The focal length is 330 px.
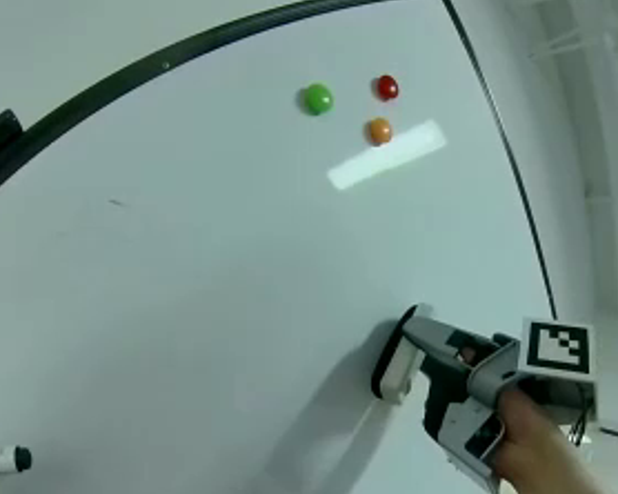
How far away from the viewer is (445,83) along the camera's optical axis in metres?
0.47

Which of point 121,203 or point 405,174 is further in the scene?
point 405,174

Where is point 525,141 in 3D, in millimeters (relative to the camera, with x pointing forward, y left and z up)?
(1376, -929, 542)

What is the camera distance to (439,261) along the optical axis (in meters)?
0.43

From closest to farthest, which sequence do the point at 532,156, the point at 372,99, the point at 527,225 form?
the point at 372,99 < the point at 527,225 < the point at 532,156

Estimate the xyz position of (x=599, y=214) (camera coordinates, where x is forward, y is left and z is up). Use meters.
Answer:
(1.880, -1.950, 0.382)

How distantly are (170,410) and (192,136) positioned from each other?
8.49 inches

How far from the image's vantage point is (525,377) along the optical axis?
212 millimetres

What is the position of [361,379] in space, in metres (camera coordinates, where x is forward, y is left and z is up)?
(0.341, -0.053, -0.141)

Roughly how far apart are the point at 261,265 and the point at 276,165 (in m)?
0.09

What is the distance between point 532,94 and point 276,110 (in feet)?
5.46

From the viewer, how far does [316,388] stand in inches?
12.29

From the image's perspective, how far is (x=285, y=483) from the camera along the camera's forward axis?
0.28 meters

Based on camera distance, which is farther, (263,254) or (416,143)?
(416,143)

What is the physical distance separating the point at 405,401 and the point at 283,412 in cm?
17.1

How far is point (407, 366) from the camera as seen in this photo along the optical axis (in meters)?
0.31

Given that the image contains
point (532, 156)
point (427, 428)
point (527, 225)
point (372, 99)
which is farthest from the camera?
point (532, 156)

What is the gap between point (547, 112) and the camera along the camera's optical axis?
5.054ft

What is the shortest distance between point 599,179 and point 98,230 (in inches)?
101.13

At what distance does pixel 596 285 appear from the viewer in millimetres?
2091

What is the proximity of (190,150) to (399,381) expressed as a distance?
0.28m

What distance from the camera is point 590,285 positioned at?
6.589 ft
